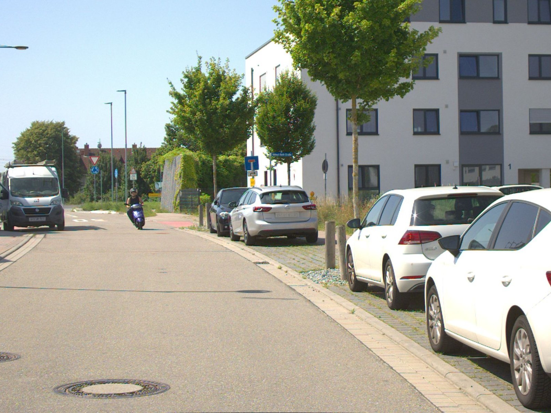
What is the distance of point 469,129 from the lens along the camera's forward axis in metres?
61.1

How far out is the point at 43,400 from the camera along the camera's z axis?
836 centimetres

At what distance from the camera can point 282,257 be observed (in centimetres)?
2488

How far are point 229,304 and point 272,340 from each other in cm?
348

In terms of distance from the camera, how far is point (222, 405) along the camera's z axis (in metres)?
8.17

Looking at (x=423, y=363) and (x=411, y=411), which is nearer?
(x=411, y=411)

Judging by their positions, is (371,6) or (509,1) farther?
(509,1)

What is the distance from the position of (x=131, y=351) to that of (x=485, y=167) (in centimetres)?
5214

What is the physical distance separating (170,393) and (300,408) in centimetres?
109

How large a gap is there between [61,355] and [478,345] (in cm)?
376

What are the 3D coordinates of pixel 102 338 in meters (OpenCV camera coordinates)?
(-1.73, 1.31, 11.76)

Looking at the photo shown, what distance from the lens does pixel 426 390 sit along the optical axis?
29.4 ft

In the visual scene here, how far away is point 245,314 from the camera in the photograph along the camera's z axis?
14.1 m

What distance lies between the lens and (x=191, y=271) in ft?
69.2

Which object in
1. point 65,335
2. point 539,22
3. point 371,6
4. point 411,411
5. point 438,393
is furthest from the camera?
point 539,22

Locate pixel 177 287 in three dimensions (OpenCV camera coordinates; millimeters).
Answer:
(-1478, 1222, 17854)

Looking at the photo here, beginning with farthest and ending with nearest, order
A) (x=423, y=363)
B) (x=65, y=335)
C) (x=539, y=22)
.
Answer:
(x=539, y=22)
(x=65, y=335)
(x=423, y=363)

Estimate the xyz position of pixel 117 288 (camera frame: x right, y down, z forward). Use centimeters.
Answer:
(-237, 122, 1772)

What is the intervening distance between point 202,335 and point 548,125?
2068 inches

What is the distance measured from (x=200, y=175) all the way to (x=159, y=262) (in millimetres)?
51047

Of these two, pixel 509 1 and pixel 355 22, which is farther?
pixel 509 1

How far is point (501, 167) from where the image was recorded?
6159 cm

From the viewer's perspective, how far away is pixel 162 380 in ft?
30.3
